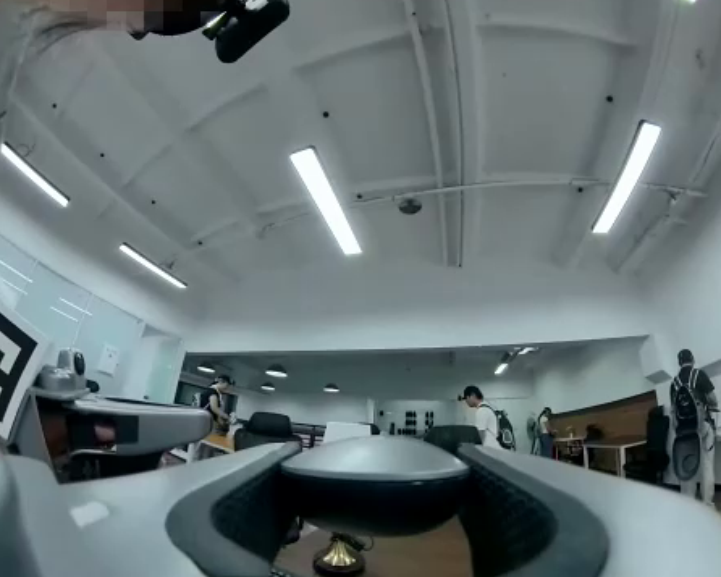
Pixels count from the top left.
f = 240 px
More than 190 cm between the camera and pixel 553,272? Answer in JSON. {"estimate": true}
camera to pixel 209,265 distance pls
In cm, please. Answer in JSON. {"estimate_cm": 466.4}
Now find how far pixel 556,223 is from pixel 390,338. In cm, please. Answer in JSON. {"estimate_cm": 282.2}
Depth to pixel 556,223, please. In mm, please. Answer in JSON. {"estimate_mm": 2702}
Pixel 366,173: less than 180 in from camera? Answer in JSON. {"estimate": true}
